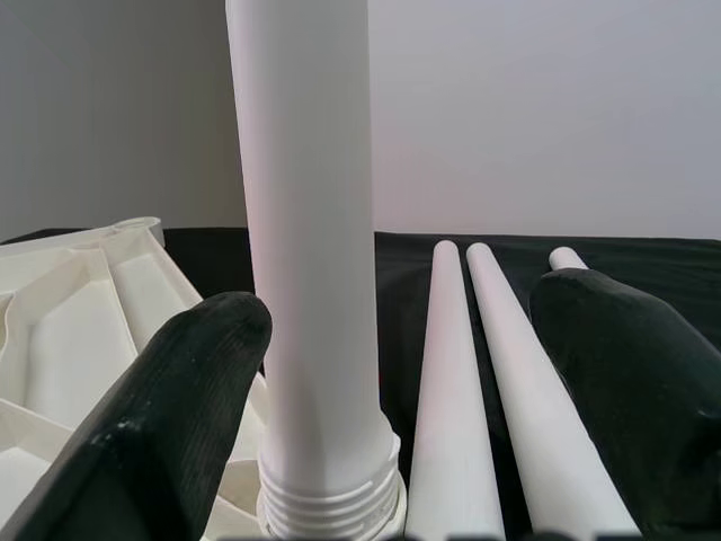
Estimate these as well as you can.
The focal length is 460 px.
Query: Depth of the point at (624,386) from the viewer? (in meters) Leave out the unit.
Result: 0.069
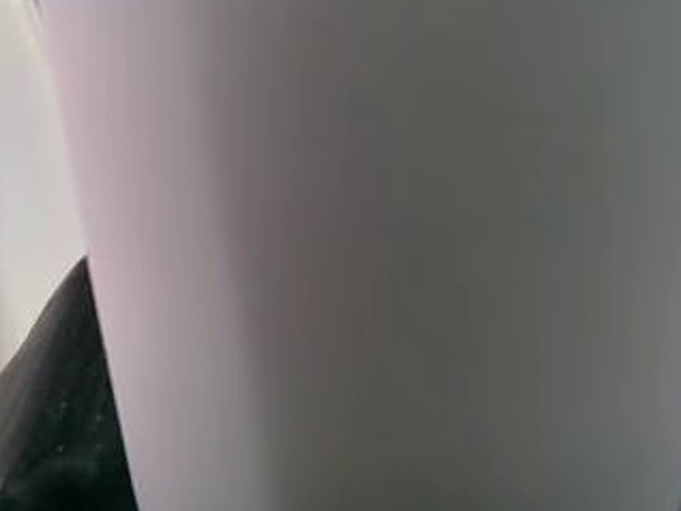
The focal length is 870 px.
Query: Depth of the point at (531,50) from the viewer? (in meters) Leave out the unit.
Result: 0.044
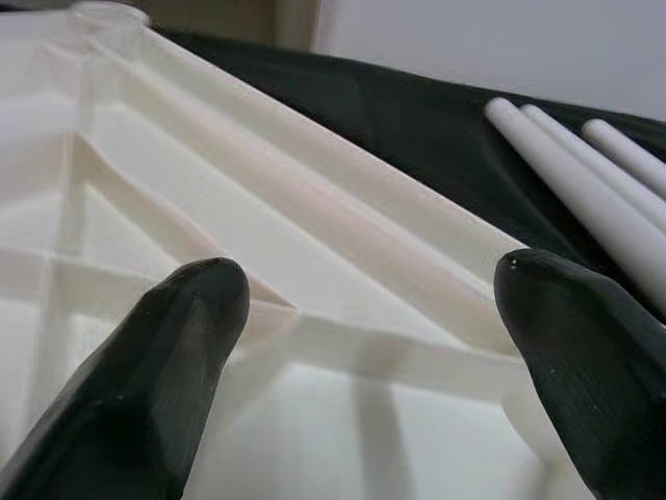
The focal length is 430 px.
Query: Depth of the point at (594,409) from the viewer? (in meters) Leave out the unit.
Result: 0.067
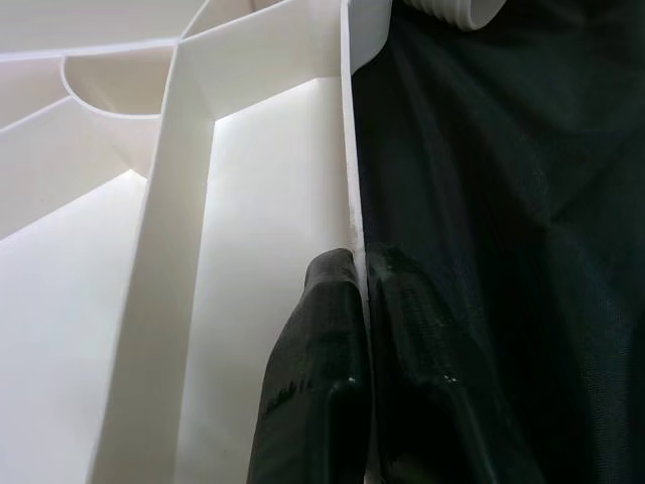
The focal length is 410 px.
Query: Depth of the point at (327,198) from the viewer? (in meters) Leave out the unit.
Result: 0.162
